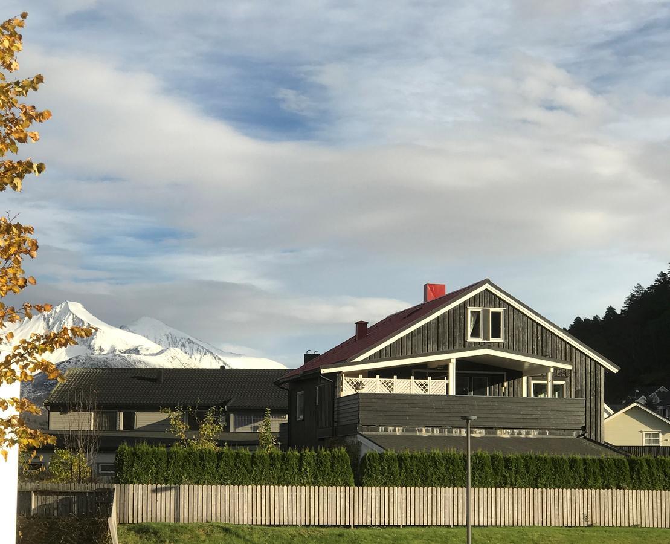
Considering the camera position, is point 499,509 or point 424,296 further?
point 424,296

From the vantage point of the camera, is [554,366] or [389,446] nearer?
[389,446]

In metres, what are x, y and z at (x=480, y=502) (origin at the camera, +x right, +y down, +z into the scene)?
(4.80, 7.60, 31.00)

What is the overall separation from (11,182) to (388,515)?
69.1ft

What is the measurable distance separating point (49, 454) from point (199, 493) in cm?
3328

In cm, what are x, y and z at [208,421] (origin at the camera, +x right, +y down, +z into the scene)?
(-778, 922, 5797)

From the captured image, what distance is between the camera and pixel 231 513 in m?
30.0

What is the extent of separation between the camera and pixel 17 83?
12570mm

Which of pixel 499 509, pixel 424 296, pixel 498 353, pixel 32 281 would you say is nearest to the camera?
pixel 32 281

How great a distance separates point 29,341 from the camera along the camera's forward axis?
1293cm

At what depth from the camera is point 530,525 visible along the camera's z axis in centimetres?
3117

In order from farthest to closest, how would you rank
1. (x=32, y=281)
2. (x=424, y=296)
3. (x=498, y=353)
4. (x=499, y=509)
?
(x=424, y=296) → (x=498, y=353) → (x=499, y=509) → (x=32, y=281)

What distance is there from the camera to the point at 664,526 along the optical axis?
3262 centimetres

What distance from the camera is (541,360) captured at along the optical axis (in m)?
39.8

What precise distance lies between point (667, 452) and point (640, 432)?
14.4 meters

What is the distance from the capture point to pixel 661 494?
32.8 m

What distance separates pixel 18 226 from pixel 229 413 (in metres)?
57.0

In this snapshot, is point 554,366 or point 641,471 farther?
point 554,366

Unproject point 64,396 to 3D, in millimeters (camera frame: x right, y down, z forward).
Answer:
(-19826, 9139, 68875)

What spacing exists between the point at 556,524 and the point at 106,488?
14990 mm

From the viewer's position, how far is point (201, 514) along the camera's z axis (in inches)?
1173

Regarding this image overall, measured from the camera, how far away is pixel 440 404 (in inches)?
1452

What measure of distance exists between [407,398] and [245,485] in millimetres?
8454
